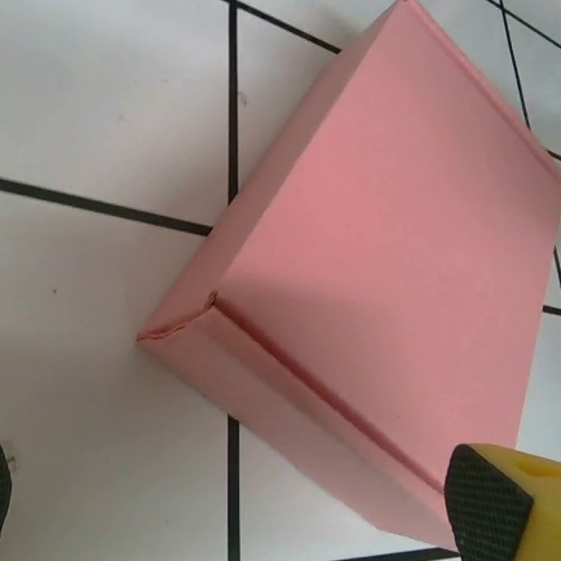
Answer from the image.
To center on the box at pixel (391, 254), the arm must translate right.
